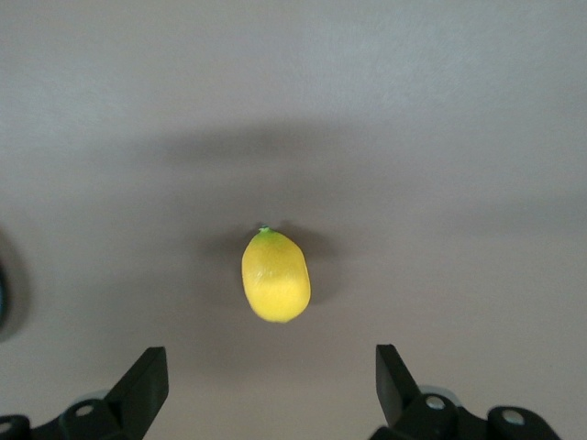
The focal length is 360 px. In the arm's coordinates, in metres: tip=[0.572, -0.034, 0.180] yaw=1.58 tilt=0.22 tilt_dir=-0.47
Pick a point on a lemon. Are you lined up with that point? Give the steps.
Lemon: pixel (276, 280)
Going straight down, the gripper lands at: (303, 219)
Gap right in the picture ≈ -0.020 m
Gap up in the picture ≈ -0.040 m
Picture right, in the arm's axes = (cos(yaw), sin(yaw)) = (cos(1.58), sin(1.58)) = (-0.009, 1.000)
Picture up, in the arm's axes = (-sin(yaw), cos(yaw)) = (-1.000, -0.009)
Move = gap right · picture right + gap up · picture up = -0.020 · (-0.009, 1.000) + (-0.040) · (-1.000, -0.009) = (0.040, -0.020) m
Target = tip + move = (0.572, -0.034) + (0.040, -0.020) = (0.612, -0.054) m
Length of the move = √(0.040² + (-0.020)²) = 0.045 m
Lined up (within 0.02 m)? 0.045 ≥ 0.02, so no
